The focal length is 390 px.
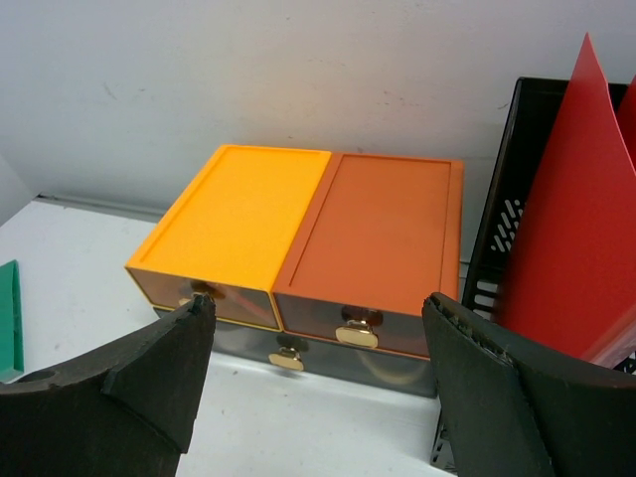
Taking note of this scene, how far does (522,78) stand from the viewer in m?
0.33

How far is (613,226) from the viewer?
198mm

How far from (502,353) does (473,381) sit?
0.054ft

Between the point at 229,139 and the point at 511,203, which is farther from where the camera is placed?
the point at 229,139

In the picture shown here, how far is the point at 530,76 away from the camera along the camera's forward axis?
39.1 centimetres

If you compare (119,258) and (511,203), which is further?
(119,258)

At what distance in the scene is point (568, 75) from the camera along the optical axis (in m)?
0.38

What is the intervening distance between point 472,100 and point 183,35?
35.5 centimetres

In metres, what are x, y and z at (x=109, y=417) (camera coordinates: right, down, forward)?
(-0.041, 0.034, 0.075)

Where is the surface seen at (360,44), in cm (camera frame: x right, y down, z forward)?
(4.0, -21.4, 42.1)

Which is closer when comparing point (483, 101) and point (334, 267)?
point (334, 267)

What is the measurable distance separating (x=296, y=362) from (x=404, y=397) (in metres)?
0.13

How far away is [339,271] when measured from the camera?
1.193 ft

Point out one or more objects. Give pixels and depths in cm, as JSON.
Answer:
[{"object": "drawers", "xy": [318, 308], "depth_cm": 35.4}]

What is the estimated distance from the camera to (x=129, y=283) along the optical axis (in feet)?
1.91

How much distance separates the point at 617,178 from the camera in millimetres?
201

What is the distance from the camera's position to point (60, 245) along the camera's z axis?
0.65 metres

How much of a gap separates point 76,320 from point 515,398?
0.61 metres
